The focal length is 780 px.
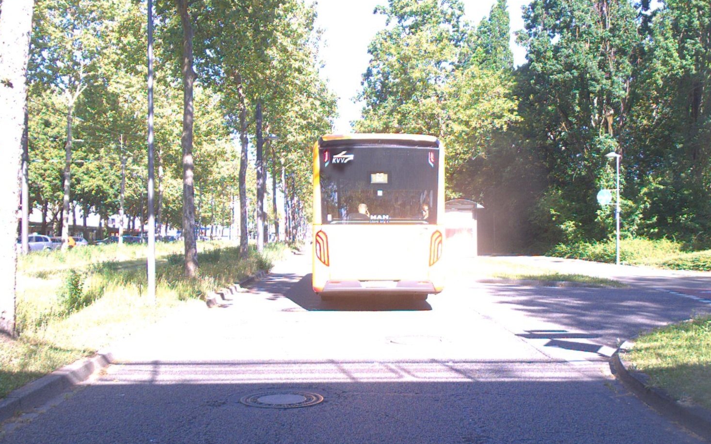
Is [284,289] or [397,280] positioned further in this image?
[284,289]

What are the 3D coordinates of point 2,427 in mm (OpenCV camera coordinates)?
(-2748, 1526, 6154)

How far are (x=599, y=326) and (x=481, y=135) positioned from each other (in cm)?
3000

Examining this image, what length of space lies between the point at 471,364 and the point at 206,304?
7.98m

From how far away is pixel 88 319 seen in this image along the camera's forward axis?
11.9m

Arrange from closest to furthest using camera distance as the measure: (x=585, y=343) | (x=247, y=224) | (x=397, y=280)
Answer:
(x=585, y=343) < (x=397, y=280) < (x=247, y=224)

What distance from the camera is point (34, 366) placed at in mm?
7814

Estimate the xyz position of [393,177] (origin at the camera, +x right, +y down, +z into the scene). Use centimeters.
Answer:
(70, -77, 1442)

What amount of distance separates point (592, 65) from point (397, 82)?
14.3 metres

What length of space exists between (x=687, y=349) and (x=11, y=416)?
6872 millimetres

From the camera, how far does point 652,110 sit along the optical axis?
161ft

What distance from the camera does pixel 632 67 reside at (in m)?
39.9

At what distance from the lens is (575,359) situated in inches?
375

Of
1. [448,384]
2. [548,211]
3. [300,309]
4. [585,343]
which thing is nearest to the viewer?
[448,384]

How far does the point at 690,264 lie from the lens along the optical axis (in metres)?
28.6

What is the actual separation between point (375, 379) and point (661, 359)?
3.09 m

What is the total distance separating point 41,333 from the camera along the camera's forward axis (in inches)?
372

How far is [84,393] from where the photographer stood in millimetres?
7559

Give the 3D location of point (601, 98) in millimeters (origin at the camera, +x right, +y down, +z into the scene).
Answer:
(11434, -5507, 36170)

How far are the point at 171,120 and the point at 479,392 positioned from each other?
51710 millimetres

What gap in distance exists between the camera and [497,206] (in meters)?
54.0

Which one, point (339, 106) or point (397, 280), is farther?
point (339, 106)

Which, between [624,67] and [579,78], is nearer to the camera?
[624,67]
